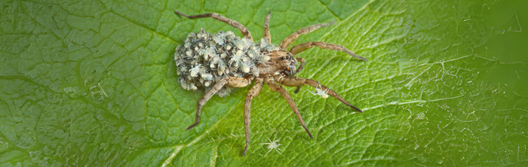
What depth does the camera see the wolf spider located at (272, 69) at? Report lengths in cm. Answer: 5 cm
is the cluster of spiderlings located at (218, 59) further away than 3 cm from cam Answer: yes
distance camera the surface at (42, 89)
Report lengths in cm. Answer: 3 cm
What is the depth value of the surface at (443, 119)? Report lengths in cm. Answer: 3 cm
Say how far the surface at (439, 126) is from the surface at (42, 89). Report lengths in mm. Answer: 29 mm
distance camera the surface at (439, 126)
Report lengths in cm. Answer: 3 cm
